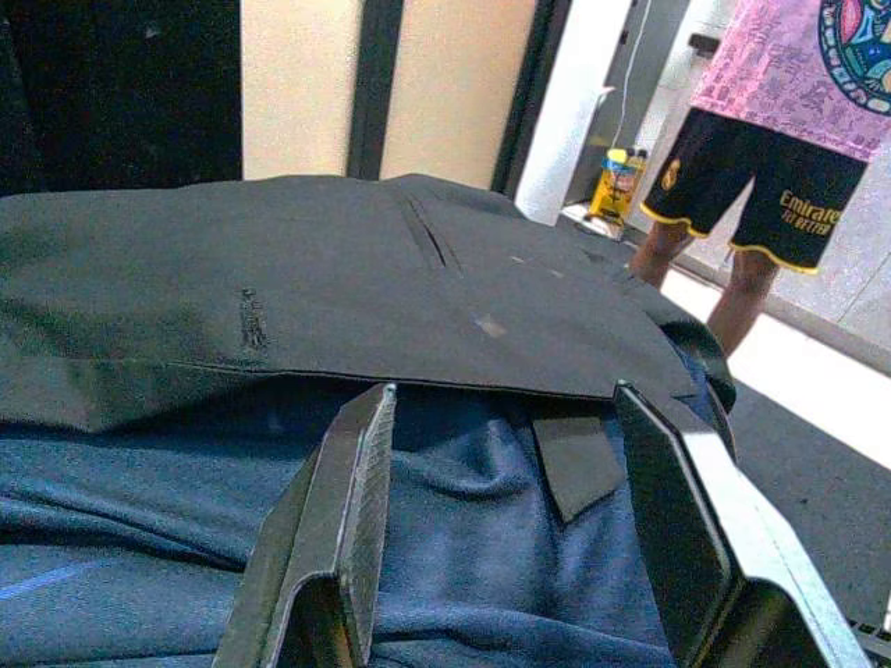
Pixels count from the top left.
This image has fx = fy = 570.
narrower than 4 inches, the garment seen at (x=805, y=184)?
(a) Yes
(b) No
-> (b)
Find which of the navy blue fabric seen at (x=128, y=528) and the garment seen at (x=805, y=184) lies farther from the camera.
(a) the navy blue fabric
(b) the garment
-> (b)
